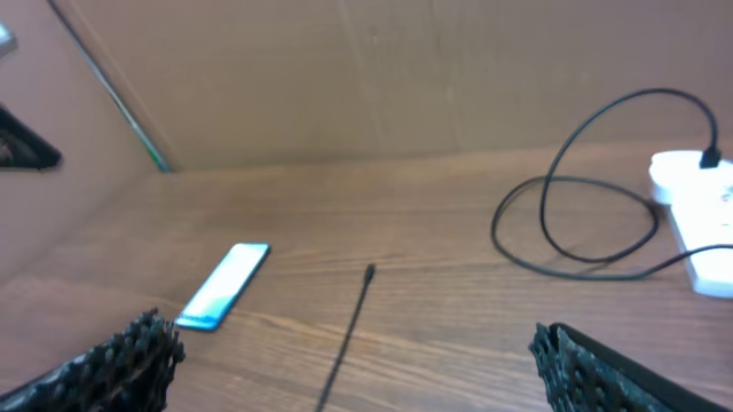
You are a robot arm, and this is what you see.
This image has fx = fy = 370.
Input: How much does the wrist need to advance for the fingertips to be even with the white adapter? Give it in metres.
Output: 0.28 m
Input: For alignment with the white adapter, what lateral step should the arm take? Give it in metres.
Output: right by 0.34 m
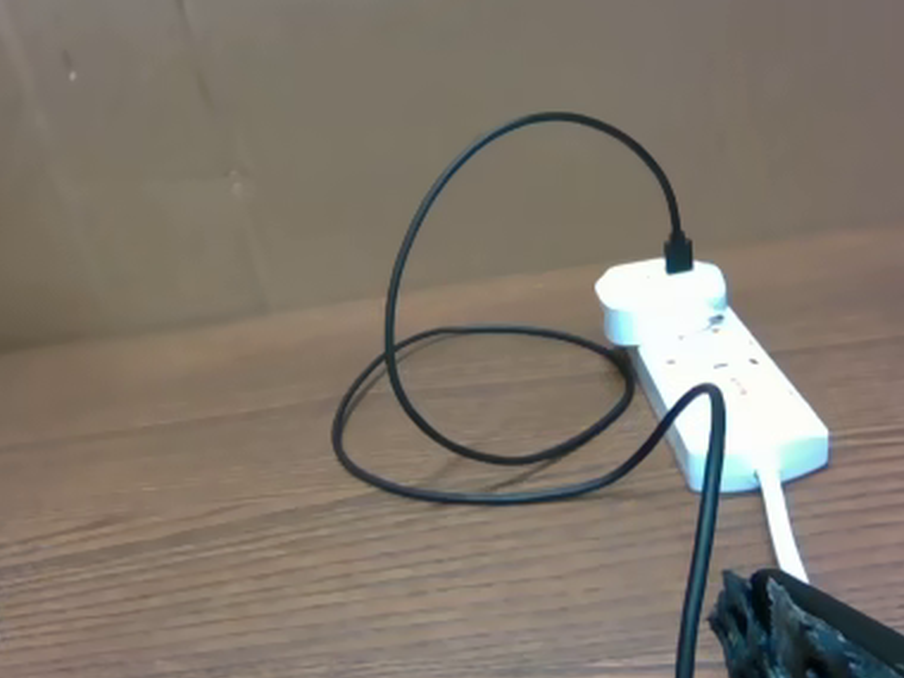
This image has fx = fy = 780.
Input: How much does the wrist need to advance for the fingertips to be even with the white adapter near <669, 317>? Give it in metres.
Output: 0.32 m
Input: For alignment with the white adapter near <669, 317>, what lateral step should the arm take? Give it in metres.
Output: right by 0.17 m
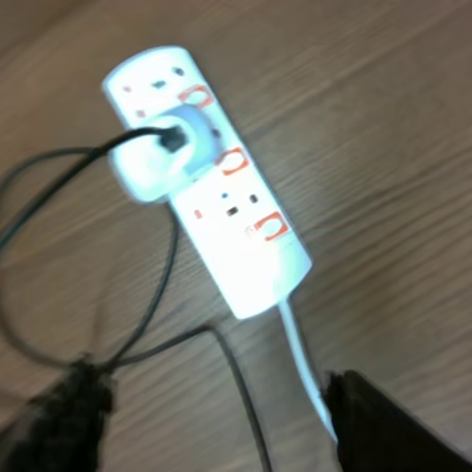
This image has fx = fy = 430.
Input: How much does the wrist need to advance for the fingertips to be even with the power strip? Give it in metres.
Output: 0.21 m
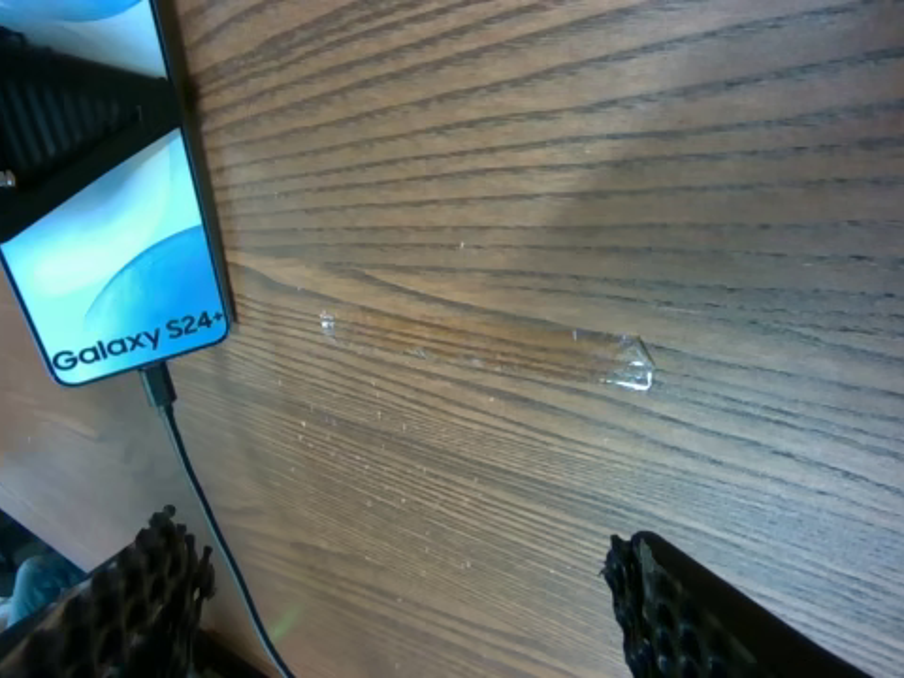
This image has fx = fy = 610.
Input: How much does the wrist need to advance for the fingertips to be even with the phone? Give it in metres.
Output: 0.16 m
